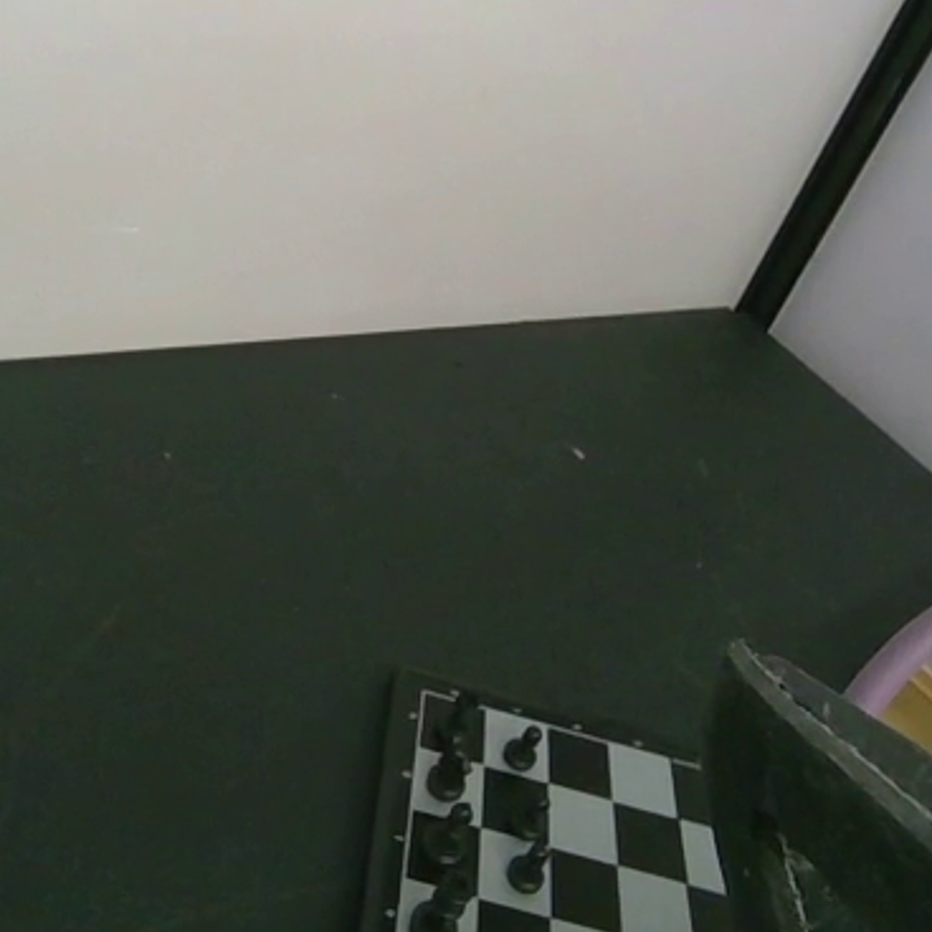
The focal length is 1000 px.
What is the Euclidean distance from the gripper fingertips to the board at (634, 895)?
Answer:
Roughly 40.4 cm.
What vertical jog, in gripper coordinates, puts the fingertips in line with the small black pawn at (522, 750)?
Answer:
Down 29.1 cm.
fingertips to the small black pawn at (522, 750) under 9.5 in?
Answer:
No
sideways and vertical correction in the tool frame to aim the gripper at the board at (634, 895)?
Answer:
Right 12.2 cm, then down 31.9 cm.
